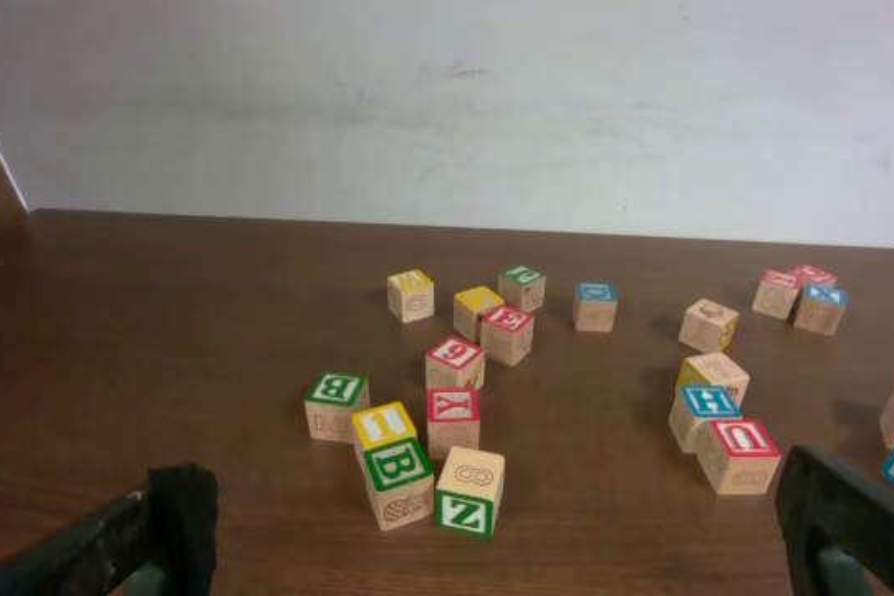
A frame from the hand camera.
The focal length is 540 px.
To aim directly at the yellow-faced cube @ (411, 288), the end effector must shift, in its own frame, down.
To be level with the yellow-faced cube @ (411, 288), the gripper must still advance 32.6 cm.
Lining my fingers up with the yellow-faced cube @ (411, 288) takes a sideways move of 5.6 cm left.
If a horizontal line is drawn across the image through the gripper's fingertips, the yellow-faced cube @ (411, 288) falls above it.
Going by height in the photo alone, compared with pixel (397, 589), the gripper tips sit higher.
